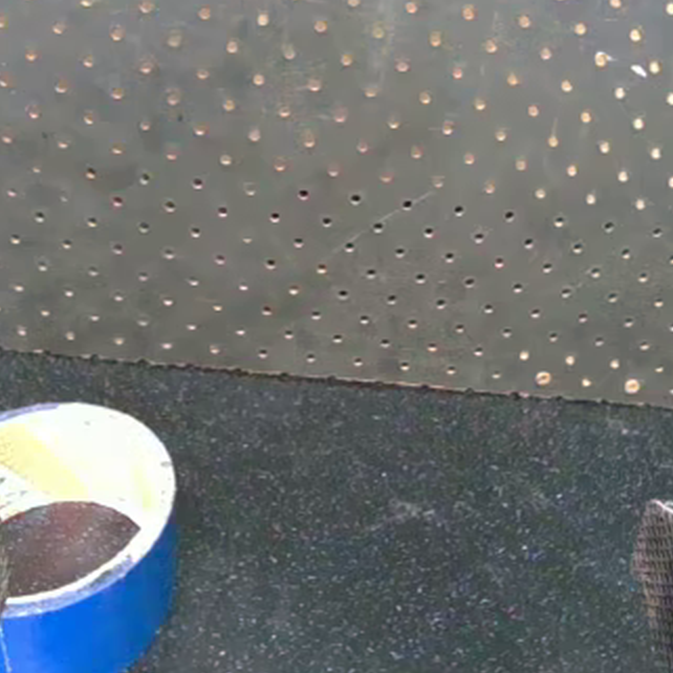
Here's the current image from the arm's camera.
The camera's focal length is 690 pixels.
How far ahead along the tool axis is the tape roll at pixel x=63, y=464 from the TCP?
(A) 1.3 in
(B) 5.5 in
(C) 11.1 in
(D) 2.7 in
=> B
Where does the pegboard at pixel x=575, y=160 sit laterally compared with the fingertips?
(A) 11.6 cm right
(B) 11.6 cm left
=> A
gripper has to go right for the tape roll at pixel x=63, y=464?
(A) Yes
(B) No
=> B
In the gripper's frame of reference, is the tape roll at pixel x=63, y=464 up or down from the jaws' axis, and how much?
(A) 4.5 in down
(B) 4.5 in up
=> A
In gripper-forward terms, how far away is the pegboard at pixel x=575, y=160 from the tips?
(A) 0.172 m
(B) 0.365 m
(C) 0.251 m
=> C
